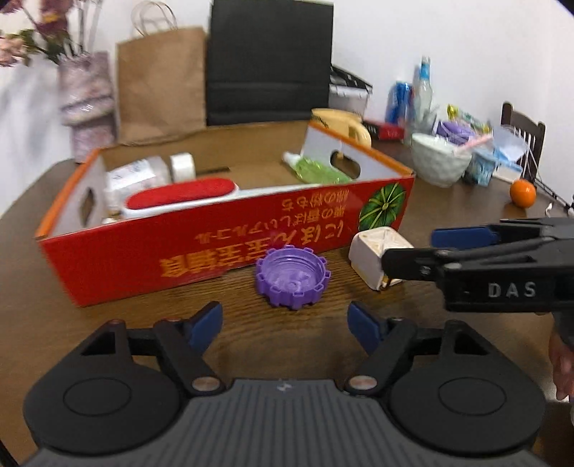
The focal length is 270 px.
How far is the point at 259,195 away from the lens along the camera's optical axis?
0.177 meters

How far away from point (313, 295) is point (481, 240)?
0.132m

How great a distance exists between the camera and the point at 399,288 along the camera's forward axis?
21.1 centimetres

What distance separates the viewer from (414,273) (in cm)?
13.8

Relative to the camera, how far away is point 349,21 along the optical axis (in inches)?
19.77

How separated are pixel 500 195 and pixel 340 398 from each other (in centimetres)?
59.1

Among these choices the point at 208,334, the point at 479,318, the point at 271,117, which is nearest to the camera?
the point at 208,334

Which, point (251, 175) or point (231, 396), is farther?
point (251, 175)

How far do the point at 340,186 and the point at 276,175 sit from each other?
19.4 centimetres

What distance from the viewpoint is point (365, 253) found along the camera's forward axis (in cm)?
20.7

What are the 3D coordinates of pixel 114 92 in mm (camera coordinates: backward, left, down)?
(-435, 379, -326)

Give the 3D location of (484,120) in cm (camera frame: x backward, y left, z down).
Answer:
(-76.0, -78.2, -46.7)

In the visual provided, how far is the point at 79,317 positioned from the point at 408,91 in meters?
0.820

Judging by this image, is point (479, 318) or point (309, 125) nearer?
point (479, 318)

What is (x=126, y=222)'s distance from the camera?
0.150 m

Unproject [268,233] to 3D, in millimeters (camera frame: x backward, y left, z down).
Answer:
(-201, 13, -5)

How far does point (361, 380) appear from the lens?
0.061m

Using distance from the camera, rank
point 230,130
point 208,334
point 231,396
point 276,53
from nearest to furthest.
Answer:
1. point 231,396
2. point 208,334
3. point 230,130
4. point 276,53

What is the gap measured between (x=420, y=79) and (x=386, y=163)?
580 mm

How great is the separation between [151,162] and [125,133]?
29.9 cm

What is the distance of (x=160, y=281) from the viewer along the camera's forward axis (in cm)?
18.8

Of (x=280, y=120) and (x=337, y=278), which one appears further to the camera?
(x=280, y=120)

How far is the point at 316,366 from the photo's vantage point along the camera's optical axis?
0.154 m
